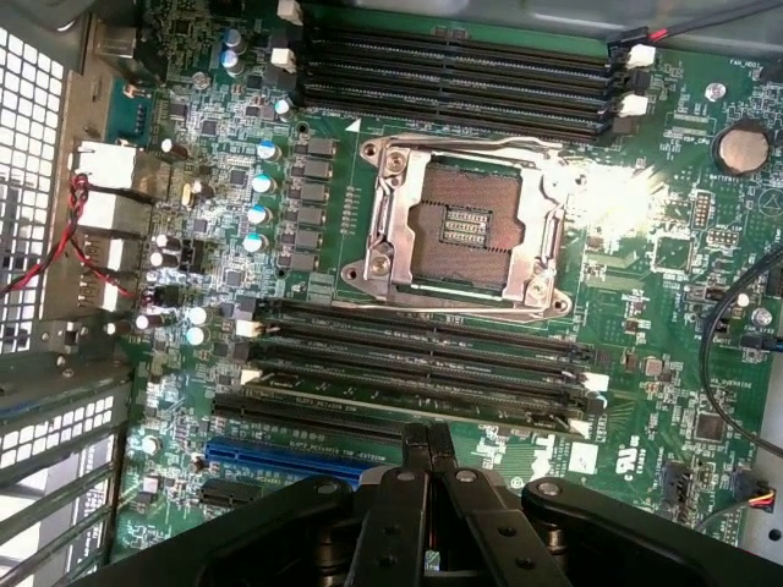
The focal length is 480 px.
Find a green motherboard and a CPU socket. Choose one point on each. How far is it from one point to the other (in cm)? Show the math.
Green motherboard: pixel (664, 229), depth ~ 20.9 cm
CPU socket: pixel (469, 213), depth ~ 21.2 cm
Difference in the image plane ~ 8.6 cm
Depth difference = 21.2 - 20.9 = 0.3 cm
Straight-line distance = sqrt(difference in the image plane**2 + depth difference**2) = sqrt(8.6**2 + 0.3**2) = 8.6 cm
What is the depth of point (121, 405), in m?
0.218
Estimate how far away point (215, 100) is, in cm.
21.9
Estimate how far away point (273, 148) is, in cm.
21.0
